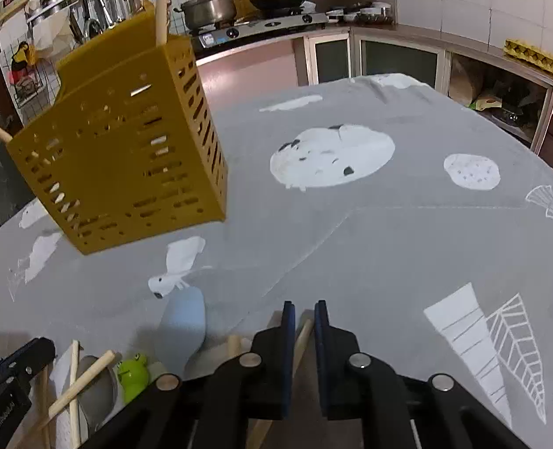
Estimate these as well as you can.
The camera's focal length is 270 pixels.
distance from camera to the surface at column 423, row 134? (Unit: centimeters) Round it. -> 23
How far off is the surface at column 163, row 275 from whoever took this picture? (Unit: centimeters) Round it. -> 17
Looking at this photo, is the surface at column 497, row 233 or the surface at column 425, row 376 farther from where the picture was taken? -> surface at column 497, row 233
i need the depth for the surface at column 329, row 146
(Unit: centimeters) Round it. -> 24
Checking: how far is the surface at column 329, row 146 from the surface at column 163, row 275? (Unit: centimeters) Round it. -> 18
